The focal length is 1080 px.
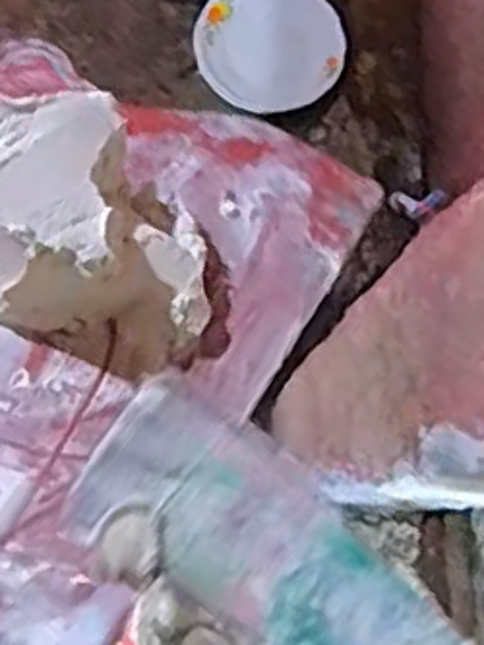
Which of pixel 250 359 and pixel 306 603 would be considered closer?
pixel 306 603

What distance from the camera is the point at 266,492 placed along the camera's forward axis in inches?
11.61

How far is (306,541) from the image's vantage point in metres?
0.29

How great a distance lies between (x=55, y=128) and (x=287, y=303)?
0.09 meters

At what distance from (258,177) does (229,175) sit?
10 millimetres

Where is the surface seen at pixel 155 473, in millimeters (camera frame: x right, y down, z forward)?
(-23, 39, 292)

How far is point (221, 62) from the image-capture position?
5.006 feet

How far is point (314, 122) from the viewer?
5.002 ft

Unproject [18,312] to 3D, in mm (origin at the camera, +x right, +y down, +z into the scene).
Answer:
(-64, -3, 306)

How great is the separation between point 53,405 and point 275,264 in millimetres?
89

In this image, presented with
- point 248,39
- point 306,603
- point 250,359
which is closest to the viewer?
point 306,603

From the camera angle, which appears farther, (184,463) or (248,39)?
(248,39)

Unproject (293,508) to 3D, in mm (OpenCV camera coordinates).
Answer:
(13, 47, 295)

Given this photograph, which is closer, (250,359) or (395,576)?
(395,576)

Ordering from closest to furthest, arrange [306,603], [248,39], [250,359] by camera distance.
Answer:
[306,603]
[250,359]
[248,39]

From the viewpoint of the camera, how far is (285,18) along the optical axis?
1.52 m

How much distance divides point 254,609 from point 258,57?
51.68 inches

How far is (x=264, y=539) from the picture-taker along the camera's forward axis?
0.29m

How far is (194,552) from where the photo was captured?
0.940 ft

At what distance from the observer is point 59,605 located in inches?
10.77

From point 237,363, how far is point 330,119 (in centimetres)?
125.3

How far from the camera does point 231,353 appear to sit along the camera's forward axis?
32.8cm

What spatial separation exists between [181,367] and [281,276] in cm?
4.8
